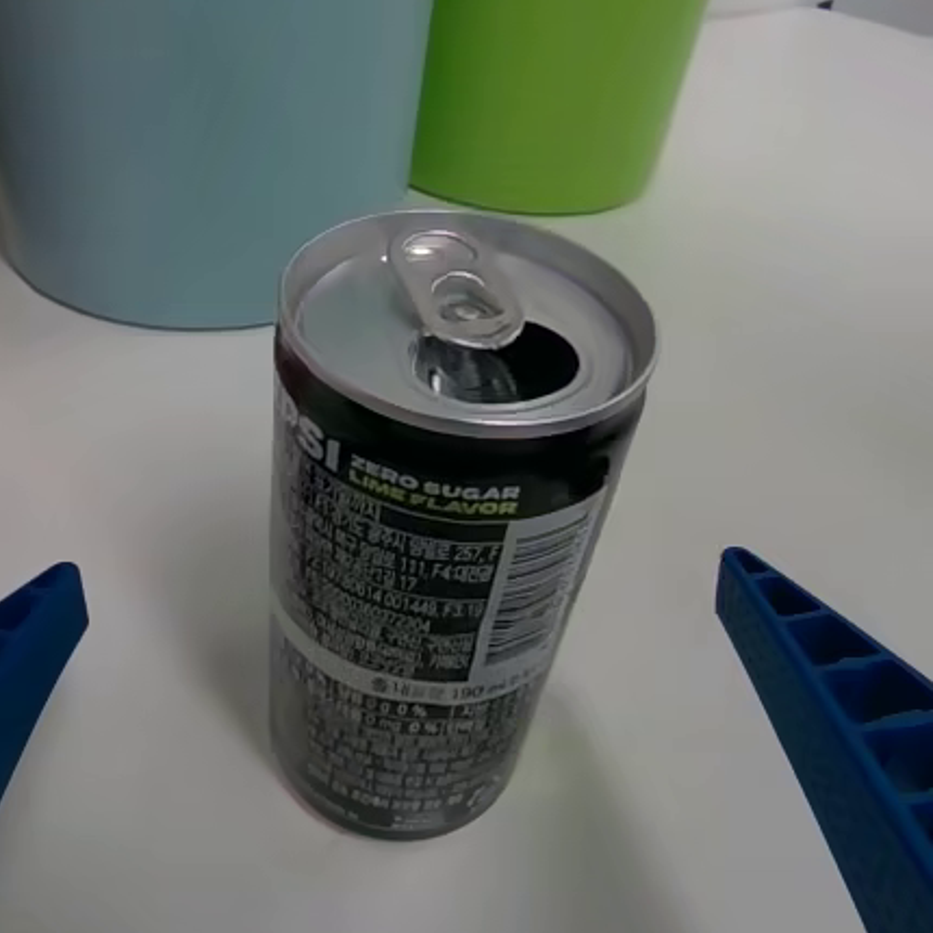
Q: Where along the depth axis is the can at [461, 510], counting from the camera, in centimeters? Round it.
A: It's roughly 11 cm from the lens.
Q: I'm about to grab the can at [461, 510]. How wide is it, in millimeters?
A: Approximately 48 mm.
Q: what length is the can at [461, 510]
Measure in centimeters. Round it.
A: I'd say 11 cm.
